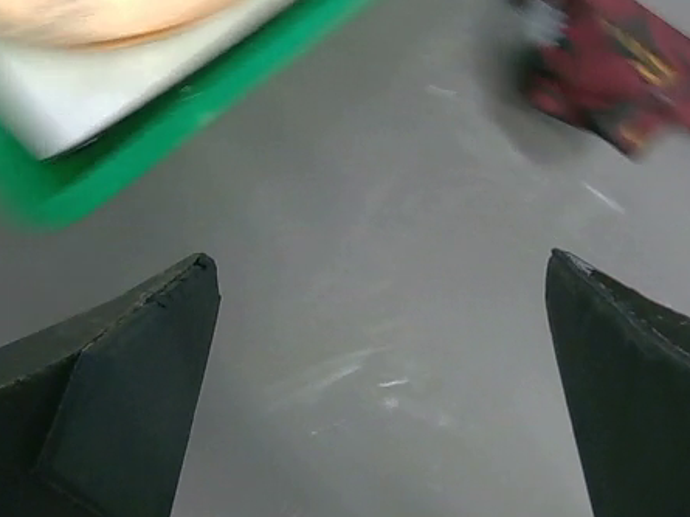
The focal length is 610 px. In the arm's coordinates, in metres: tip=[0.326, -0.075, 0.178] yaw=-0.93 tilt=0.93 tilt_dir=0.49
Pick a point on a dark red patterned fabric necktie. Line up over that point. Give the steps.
Dark red patterned fabric necktie: at (613, 72)
Going straight down, the gripper lands at: (321, 240)
Offset right in the image ≈ 0.135 m
Offset up in the image ≈ 0.080 m
Image right, in the arm's axes = (cos(yaw), sin(yaw)) = (cos(-0.93), sin(-0.93)) = (0.598, -0.802)
Image up, in the arm's axes = (-sin(yaw), cos(yaw)) = (0.802, 0.598)
Move = offset right × image right + offset up × image up = 0.135 × (0.598, -0.802) + 0.080 × (0.802, 0.598) = (0.145, -0.060) m
New position = tip + move = (0.326, -0.075) + (0.145, -0.060) = (0.471, -0.135) m
Distance to move = √(0.145² + (-0.060)²) = 0.157 m
Lined up before the move (within 0.02 m)? 0.157 ≥ 0.02, so no
